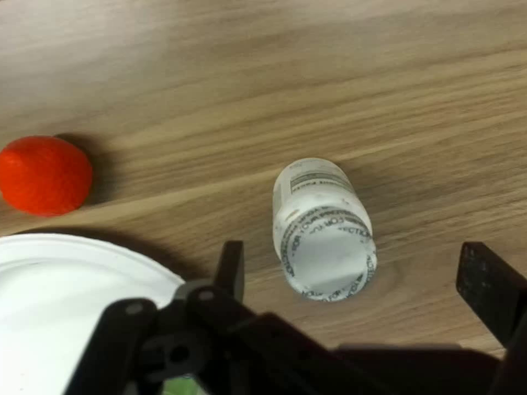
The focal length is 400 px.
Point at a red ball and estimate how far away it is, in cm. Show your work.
Location: (41, 176)
Opposite edges: (43, 136), (43, 216)
Span in pixels = 216 − 136 = 80 px
Actual span ≈ 4.1 cm
Depth = focal length × actual span ÷ span in pixels = 400 × 4.1 ÷ 80 = 20.5 cm
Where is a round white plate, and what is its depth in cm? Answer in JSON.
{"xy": [61, 274], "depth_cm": 25.6}
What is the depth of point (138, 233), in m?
0.253
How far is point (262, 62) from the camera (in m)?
0.217
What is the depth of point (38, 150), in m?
0.197
